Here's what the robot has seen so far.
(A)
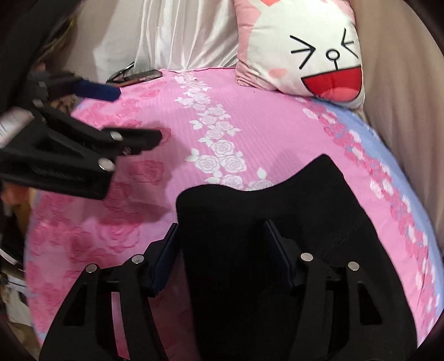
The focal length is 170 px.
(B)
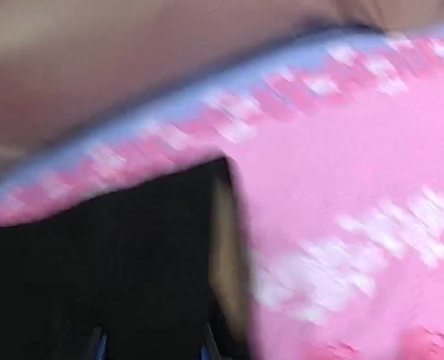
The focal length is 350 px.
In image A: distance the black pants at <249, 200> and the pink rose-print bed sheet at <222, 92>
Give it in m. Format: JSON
{"answer_m": 0.241}
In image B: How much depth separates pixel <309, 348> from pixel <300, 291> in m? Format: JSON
{"answer_m": 0.033}
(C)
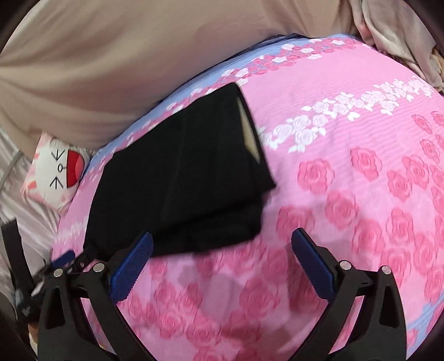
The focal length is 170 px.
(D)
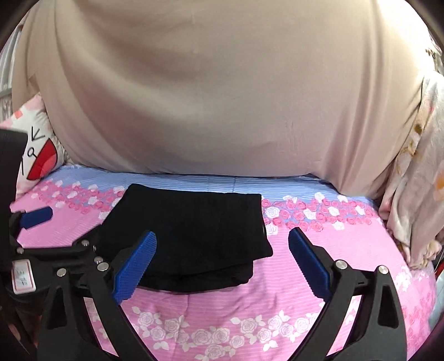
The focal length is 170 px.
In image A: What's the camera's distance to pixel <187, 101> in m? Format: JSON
{"answer_m": 0.254}
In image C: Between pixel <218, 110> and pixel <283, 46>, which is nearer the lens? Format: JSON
{"answer": "pixel <218, 110>"}
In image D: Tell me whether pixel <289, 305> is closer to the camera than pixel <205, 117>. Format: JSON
{"answer": true}
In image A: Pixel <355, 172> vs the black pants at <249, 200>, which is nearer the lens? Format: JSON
{"answer": "black pants at <249, 200>"}
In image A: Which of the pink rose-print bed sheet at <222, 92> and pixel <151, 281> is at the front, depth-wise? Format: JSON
{"answer": "pixel <151, 281>"}
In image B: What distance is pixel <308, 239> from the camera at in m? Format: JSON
{"answer_m": 0.236}
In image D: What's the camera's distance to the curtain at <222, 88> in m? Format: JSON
{"answer_m": 0.278}
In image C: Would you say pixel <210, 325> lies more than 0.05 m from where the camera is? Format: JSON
{"answer": true}
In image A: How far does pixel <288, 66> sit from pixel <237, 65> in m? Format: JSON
{"answer_m": 0.129}
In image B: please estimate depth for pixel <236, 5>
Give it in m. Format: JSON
{"answer_m": 0.423}
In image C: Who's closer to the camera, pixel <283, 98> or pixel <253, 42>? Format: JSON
{"answer": "pixel <283, 98>"}
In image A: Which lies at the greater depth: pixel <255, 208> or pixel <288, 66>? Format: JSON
{"answer": "pixel <288, 66>"}
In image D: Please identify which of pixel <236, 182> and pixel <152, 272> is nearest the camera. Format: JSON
{"answer": "pixel <152, 272>"}
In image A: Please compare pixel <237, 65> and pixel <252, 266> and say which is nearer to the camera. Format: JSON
{"answer": "pixel <252, 266>"}
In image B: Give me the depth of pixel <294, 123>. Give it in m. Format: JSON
{"answer_m": 0.361}
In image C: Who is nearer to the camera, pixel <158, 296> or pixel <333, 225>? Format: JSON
{"answer": "pixel <333, 225>"}
